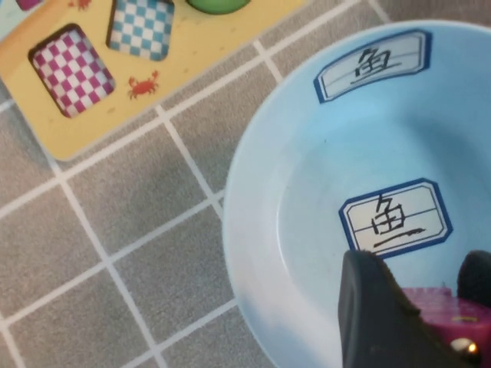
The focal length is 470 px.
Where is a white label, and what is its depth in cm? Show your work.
Pixel: (401, 54)
Edges: (314, 83), (429, 46)
Apparent span = √((429 - 314)² + (83 - 46)²) = 121 px
Real span ≈ 3.7 cm
Distance from the camera = focal length · real span / apparent span = 470 · 3.7 / 121 = 14.4 cm
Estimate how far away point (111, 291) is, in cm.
18.1
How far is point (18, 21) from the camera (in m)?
0.193
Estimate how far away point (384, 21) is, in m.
0.187
